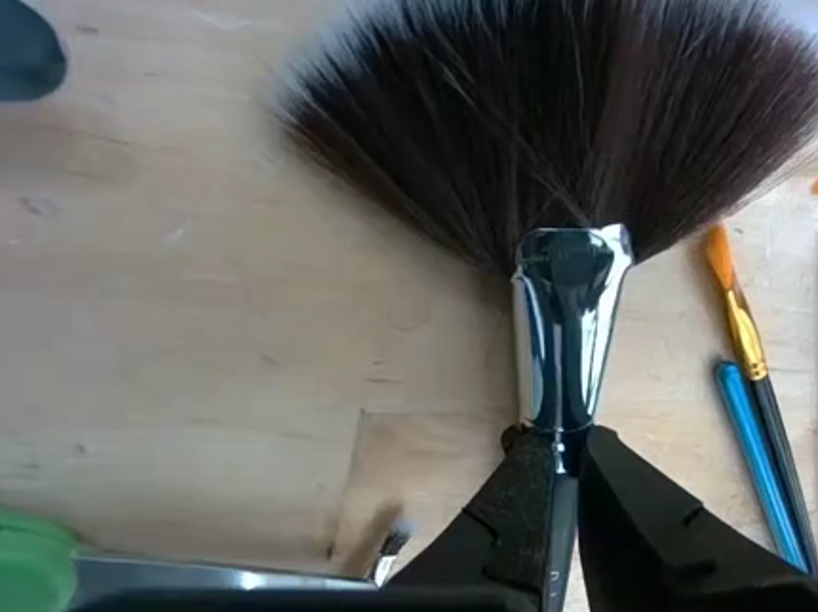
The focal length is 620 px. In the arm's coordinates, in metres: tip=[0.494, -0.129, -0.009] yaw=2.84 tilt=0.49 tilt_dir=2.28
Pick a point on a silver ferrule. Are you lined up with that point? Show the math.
Silver ferrule: at (565, 333)
Spot straight below the gripper: (535, 427)
Offset right in the image ≈ 0.001 m
Offset up in the image ≈ 0.025 m
Image right, in the arm's axes = (cos(yaw), sin(yaw)) = (cos(2.84), sin(2.84)) = (-0.955, 0.297)
Image up, in the arm's axes = (-sin(yaw), cos(yaw)) = (-0.297, -0.955)
Move = offset right · image right + offset up · image up = 0.001 · (-0.955, 0.297) + 0.025 · (-0.297, -0.955) = (-0.008, -0.024) m
Target = tip + move = (0.494, -0.129) + (-0.008, -0.024) = (0.486, -0.153) m
Length of the move = √((-0.008)² + (-0.024)²) = 0.025 m
Lined up (within 0.02 m)? 0.025 ≥ 0.02, so no
